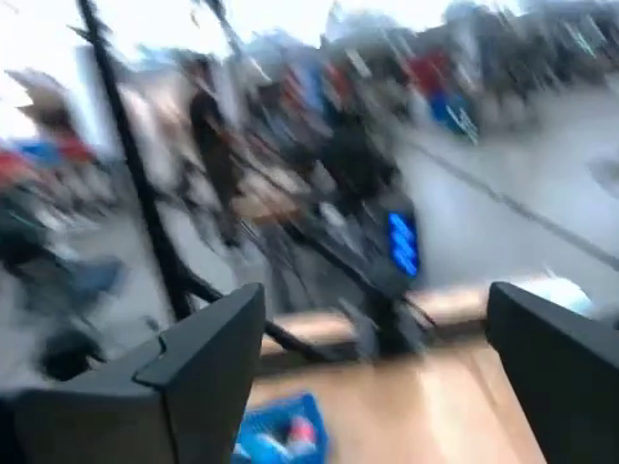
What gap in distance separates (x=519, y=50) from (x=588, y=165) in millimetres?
1641

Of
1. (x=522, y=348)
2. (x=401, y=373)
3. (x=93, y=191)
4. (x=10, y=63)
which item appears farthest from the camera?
(x=93, y=191)

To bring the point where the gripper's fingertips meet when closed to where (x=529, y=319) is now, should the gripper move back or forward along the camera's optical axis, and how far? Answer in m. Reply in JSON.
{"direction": "back", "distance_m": 0.024}

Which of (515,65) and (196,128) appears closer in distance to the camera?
(196,128)

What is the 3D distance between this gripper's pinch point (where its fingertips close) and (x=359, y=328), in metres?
0.720

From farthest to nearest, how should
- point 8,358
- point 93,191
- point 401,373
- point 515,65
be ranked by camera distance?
point 515,65, point 93,191, point 8,358, point 401,373

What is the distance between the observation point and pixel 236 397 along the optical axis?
88 mm

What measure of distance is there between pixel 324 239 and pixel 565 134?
5232 mm

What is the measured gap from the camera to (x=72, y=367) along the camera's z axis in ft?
2.908

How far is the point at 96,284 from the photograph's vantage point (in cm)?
214.9

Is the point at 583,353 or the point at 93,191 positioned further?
the point at 93,191

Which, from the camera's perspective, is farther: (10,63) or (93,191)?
(93,191)

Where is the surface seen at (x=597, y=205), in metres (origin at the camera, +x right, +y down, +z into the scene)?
(2.406, -0.221, 3.297)

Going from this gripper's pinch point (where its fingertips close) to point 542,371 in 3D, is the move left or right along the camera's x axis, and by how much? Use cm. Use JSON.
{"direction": "right", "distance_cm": 2.7}

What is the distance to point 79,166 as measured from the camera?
341.7cm

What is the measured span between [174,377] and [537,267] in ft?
9.727

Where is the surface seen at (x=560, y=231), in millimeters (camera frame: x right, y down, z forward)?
(1901, -5, 3022)

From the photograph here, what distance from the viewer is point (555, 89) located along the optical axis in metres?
4.883

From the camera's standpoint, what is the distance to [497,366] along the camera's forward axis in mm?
693

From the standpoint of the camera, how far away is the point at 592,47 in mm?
4653

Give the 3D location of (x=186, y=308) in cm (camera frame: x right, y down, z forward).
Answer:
(-21.4, 13.4, 75.3)

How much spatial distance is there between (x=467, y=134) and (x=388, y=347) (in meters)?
4.973

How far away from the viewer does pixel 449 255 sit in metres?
2.993

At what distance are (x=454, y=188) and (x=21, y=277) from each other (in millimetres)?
3760

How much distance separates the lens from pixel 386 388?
2.308 feet

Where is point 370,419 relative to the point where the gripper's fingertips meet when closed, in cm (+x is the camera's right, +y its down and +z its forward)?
(7.7, 27.5, 54.1)

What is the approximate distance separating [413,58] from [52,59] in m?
3.487
